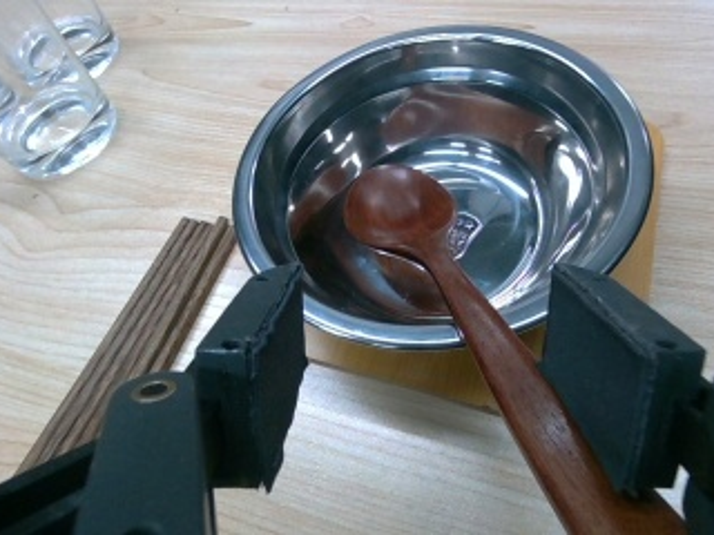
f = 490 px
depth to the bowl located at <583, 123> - 16.6 cm
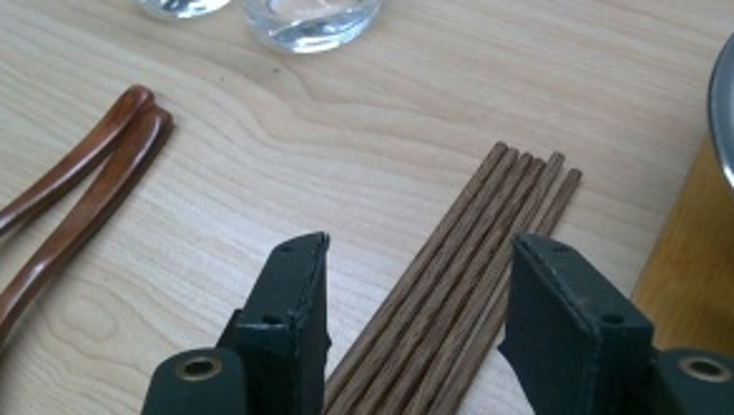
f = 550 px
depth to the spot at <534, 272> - 9.0 cm
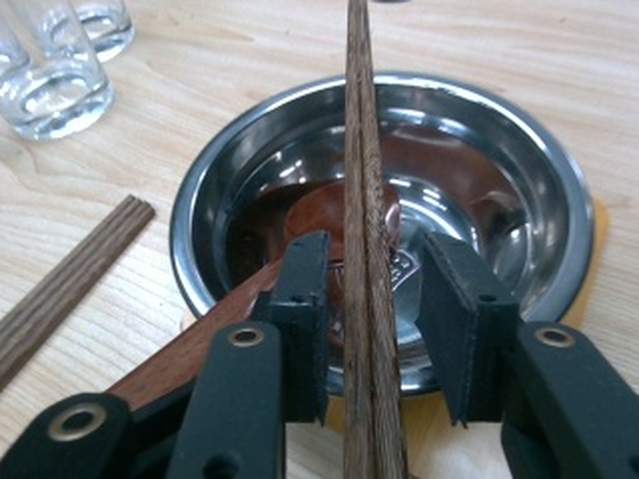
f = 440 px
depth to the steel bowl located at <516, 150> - 15.7 cm
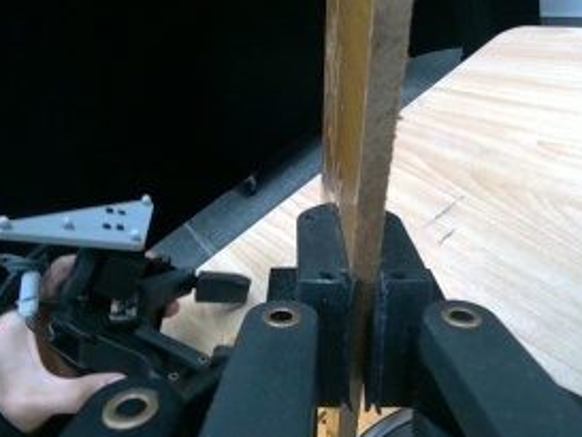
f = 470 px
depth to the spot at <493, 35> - 141.1 cm
